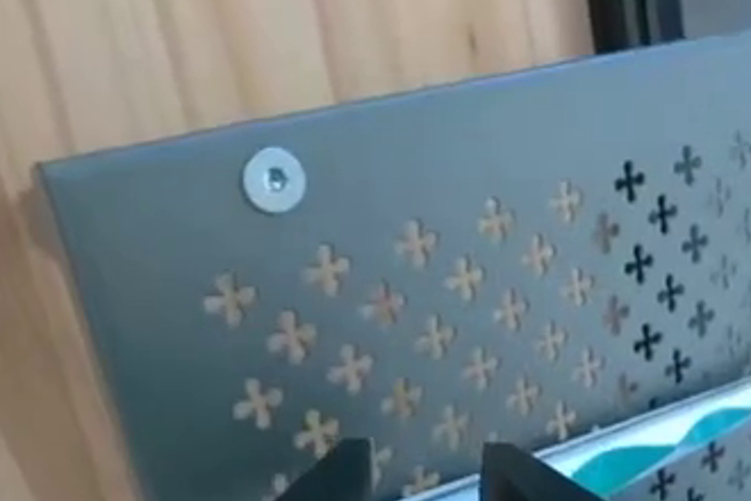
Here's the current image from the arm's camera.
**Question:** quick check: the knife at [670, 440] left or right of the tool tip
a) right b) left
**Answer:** a

